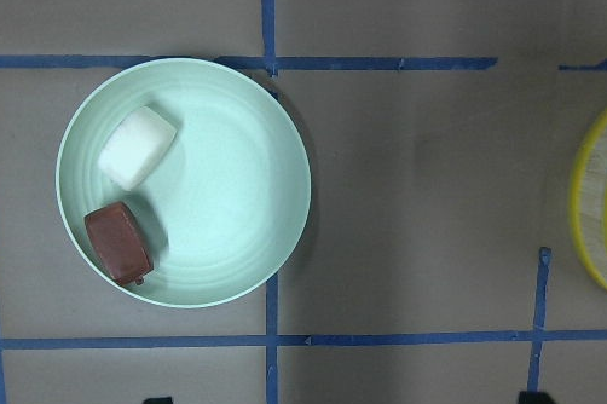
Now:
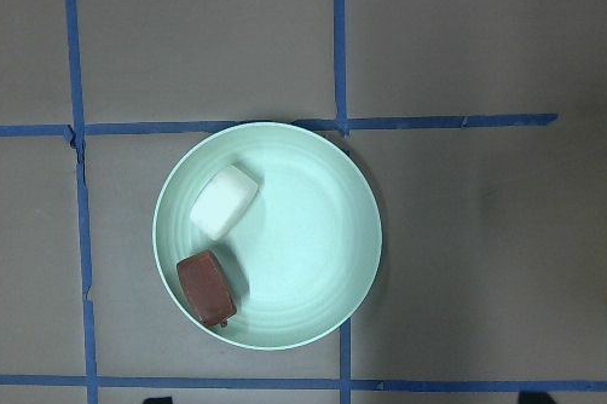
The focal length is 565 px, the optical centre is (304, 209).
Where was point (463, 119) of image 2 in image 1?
[400, 61]
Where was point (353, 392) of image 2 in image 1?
[280, 348]
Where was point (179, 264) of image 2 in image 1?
[87, 217]
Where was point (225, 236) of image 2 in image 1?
[140, 186]
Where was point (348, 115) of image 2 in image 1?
[277, 53]
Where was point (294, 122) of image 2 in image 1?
[216, 59]
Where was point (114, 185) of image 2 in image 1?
[9, 127]
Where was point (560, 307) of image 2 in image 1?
[490, 259]
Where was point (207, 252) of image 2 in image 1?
[119, 203]
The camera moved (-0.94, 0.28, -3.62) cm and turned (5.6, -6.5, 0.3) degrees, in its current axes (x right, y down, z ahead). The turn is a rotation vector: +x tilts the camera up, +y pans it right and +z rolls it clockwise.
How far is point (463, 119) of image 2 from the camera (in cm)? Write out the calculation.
In image 1: (400, 61)
Lens distortion: small
With the camera's turn undone = (400, 61) rotated by (-5.6, 6.5, -0.3) degrees = (464, 115)
Disparity in y = 115 - 119 = -4 px, too small to triangulate
Estimated depth ~ 48.7 cm
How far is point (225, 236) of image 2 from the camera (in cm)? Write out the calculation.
In image 1: (140, 186)
Lens distortion: small
With the camera's turn undone = (140, 186) rotated by (-5.6, 6.5, -0.3) degrees = (208, 242)
Disparity in x = 208 - 225 = -17 px
Pixels from centre = 208 - 304 = -96 px
Depth = (focal length * move right - pixels from centre * move ahead) / disparity = (565 * (-0.94) - (-96) * (-3.62)) / (-17) = (-531.1 - 347.52) / (-17) = -878.62 / (-17) = 51.7 cm
